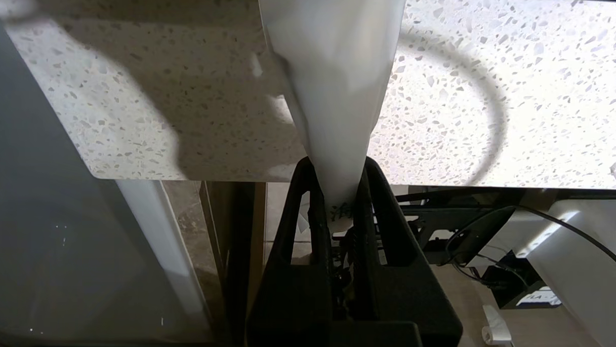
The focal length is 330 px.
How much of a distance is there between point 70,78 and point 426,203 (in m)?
0.377

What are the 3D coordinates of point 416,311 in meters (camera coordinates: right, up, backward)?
(0.024, -0.031, -0.073)

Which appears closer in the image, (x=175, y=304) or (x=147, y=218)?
(x=147, y=218)

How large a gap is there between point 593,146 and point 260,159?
0.233 m

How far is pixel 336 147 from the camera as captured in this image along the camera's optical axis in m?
0.101

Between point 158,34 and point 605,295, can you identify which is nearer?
point 158,34

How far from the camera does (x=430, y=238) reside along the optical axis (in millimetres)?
463

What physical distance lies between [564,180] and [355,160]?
241mm

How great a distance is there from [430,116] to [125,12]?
17.0cm

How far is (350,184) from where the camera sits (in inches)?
4.40

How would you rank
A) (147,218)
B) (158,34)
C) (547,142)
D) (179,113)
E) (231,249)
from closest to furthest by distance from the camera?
1. (158,34)
2. (179,113)
3. (547,142)
4. (147,218)
5. (231,249)

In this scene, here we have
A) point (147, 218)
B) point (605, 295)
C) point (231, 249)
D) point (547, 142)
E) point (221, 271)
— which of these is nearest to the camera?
point (547, 142)

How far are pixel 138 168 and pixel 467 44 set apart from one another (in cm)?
21.2

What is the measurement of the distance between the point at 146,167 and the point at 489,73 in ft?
0.716

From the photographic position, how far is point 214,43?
0.530ft

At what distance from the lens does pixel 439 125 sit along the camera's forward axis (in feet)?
0.685

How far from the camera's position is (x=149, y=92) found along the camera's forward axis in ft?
0.589

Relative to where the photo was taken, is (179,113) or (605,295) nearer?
(179,113)

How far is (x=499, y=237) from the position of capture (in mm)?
451

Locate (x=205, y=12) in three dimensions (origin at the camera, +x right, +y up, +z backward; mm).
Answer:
(-47, 73, -151)

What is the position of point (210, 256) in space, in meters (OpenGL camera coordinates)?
(-0.248, -0.211, -0.838)

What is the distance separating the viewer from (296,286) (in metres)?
0.079

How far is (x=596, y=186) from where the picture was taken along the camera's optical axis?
10.52 inches
